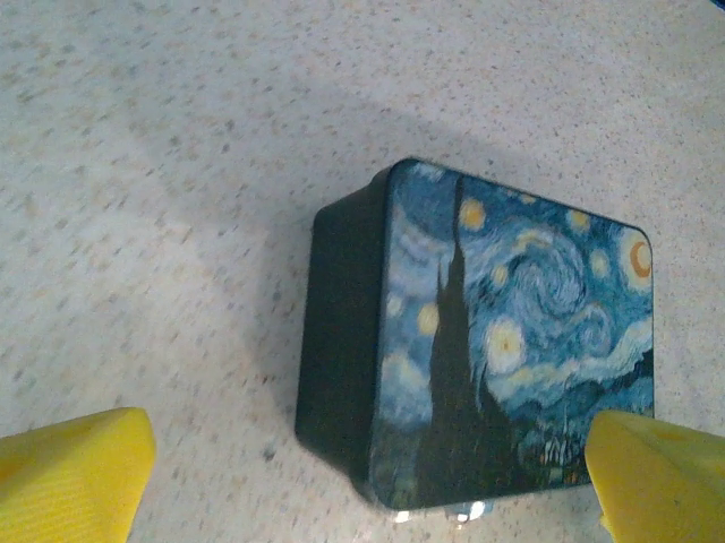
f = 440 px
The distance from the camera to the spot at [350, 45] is 0.246 m.
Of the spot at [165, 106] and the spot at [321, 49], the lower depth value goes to the spot at [165, 106].
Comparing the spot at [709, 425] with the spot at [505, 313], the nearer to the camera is the spot at [505, 313].
